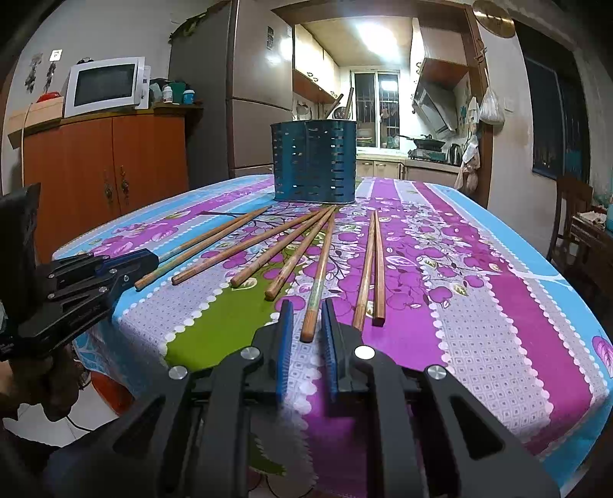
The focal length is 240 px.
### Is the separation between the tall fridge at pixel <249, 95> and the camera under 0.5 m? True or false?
False

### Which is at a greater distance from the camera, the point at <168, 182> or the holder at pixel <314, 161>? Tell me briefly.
Looks like the point at <168, 182>.

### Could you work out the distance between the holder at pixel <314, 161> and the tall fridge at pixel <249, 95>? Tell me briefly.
It comes to 0.91 m.

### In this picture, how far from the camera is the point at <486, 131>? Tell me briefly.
1.00 m, roughly.

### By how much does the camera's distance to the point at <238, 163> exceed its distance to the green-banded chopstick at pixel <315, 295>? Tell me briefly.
0.86 m more distance.

